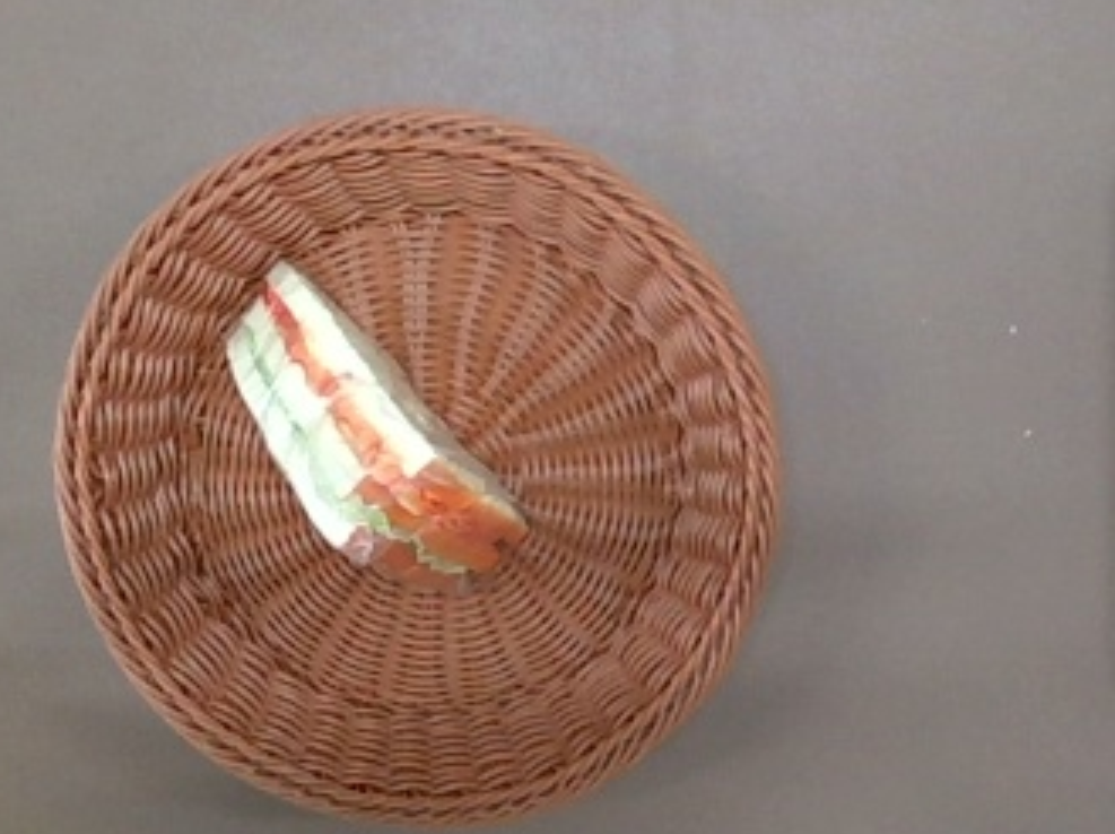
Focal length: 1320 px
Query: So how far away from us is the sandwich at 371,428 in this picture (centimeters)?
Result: About 47.2 centimeters from the camera.
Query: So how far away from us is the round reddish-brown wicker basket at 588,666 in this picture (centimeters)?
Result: About 58.3 centimeters from the camera.
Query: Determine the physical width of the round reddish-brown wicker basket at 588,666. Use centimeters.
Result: 29.2 centimeters or so.
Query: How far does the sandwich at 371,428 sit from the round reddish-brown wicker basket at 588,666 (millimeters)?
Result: ~165 millimeters
